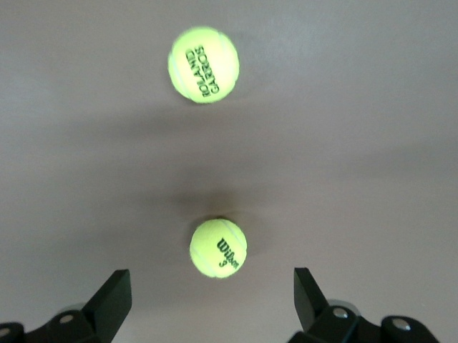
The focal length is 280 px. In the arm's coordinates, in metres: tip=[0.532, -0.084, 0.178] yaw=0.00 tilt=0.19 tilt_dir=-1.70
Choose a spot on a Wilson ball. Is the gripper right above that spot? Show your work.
Wilson ball: pixel (218, 248)
Going straight down, the gripper lands at: (223, 177)
Offset right in the image ~ -0.004 m
Offset up in the image ~ -0.062 m
Image right, in the arm's axes = (cos(yaw), sin(yaw)) = (cos(0.00), sin(0.00)) = (1.000, 0.000)
Image up, in the arm's axes = (-sin(yaw), cos(yaw)) = (0.000, 1.000)
Move = offset right * image right + offset up * image up = -0.004 * (1.000, 0.000) + (-0.062) * (0.000, 1.000) = (-0.004, -0.062) m
New position = tip + move = (0.532, -0.084) + (-0.004, -0.062) = (0.528, -0.146) m
Distance to move = sqrt((-0.004)**2 + (-0.062)**2) = 0.062 m
Lined up (within 0.02 m)? 0.062 >= 0.02, so no
